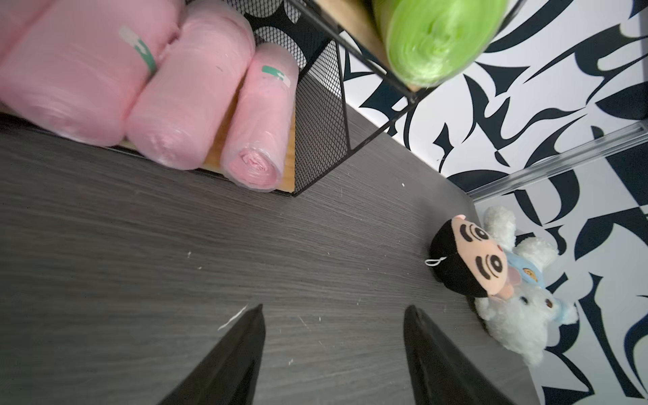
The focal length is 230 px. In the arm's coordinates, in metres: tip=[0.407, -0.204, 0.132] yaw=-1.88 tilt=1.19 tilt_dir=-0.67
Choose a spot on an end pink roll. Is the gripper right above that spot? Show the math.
End pink roll: pixel (253, 156)
Going straight down, the gripper lands at: (229, 336)
Error right in the image ≈ -0.031 m (measured in the arm's xy plane; from this camera angle, the point appears right of the landing spot)
Error up in the image ≈ 0.107 m
Image right, in the arm's axes = (cos(yaw), sin(yaw)) = (cos(-1.88), sin(-1.88)) = (-0.304, -0.953)
Image up, in the arm's axes = (-sin(yaw), cos(yaw)) = (0.953, -0.304)
Move = error right * image right + error up * image up = -0.031 * (-0.304, -0.953) + 0.107 * (0.953, -0.304) = (0.111, -0.003) m
New position = tip + move = (0.407, -0.204) + (0.111, -0.003) = (0.518, -0.207) m
Length of the move = sqrt(0.111^2 + (-0.003)^2) = 0.111 m
Lined up (within 0.02 m)? 0.111 >= 0.02, so no
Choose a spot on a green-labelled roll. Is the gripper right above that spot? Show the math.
Green-labelled roll: pixel (435, 34)
Going straight down, the gripper lands at: (229, 336)
Error right in the image ≈ -0.015 m (measured in the arm's xy plane; from this camera angle, the point appears right of the landing spot)
Error up in the image ≈ 0.083 m
Image right, in the arm's axes = (cos(yaw), sin(yaw)) = (cos(-1.88), sin(-1.88)) = (-0.304, -0.953)
Image up, in the arm's axes = (-sin(yaw), cos(yaw)) = (0.953, -0.304)
Move = error right * image right + error up * image up = -0.015 * (-0.304, -0.953) + 0.083 * (0.953, -0.304) = (0.084, -0.011) m
New position = tip + move = (0.407, -0.204) + (0.084, -0.011) = (0.491, -0.215) m
Length of the move = sqrt(0.084^2 + (-0.011)^2) = 0.085 m
Lined up (within 0.02 m)? 0.085 >= 0.02, so no
